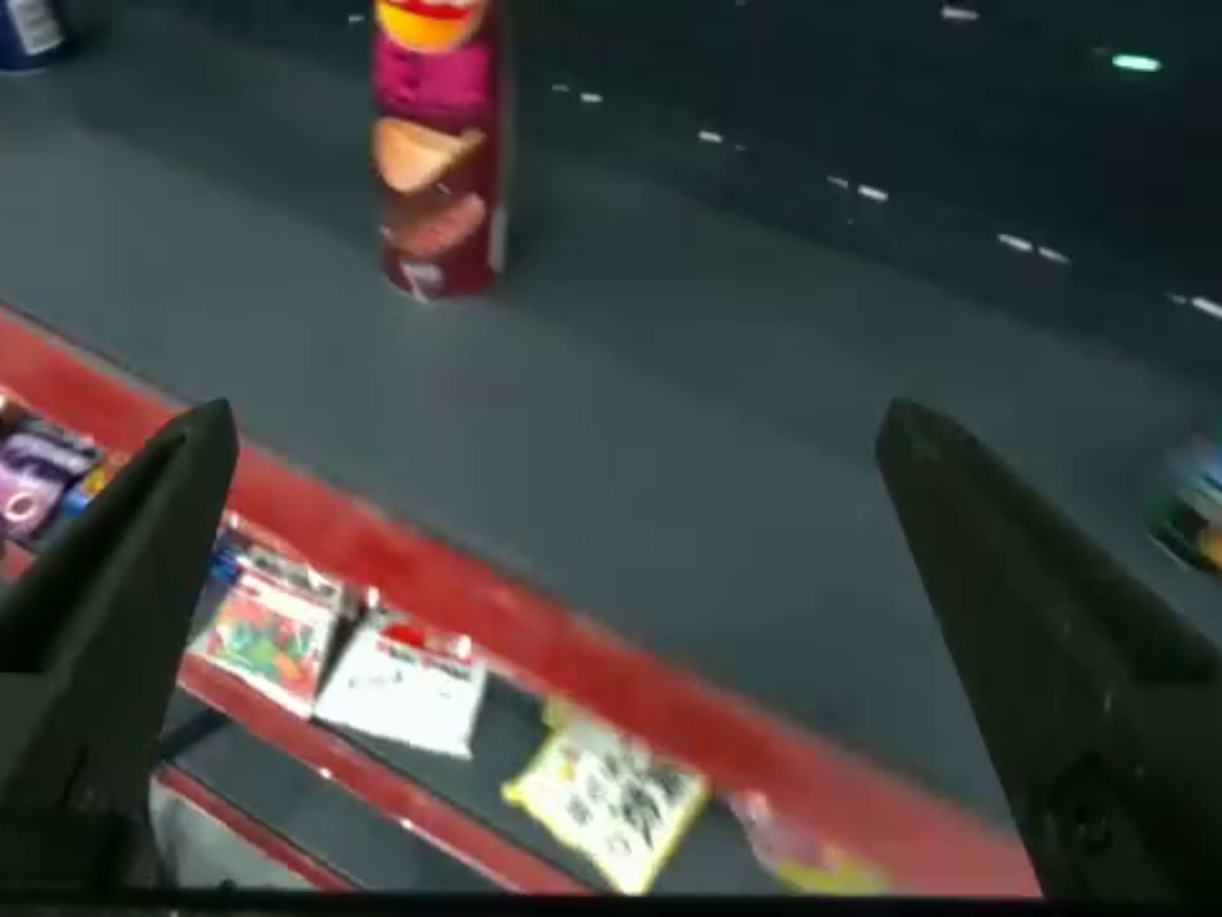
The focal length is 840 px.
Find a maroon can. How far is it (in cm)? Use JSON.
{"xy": [436, 54], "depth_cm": 33.3}
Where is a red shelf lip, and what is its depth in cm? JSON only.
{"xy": [940, 852], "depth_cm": 30.6}
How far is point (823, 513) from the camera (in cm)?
37.4
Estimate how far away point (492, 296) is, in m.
0.447
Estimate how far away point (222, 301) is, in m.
0.437
